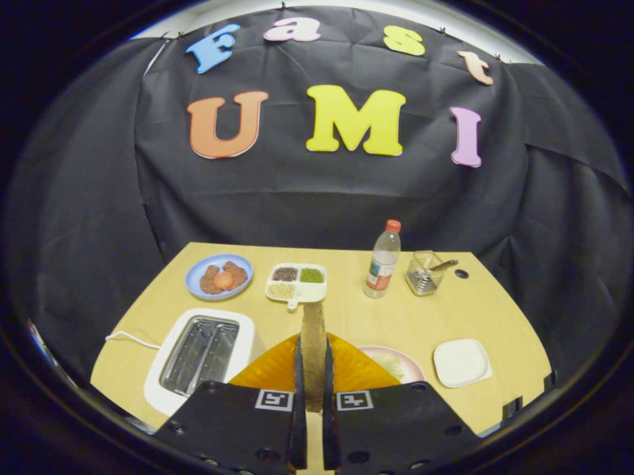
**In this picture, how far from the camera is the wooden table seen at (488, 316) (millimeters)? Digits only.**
415

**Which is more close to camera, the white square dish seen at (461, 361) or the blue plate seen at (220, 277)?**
white square dish

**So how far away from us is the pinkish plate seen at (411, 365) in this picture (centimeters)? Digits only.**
29.8

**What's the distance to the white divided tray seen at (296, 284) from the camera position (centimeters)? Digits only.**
56.2

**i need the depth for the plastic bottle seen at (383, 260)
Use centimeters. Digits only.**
46.9

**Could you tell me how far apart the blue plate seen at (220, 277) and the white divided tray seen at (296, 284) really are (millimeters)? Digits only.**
216

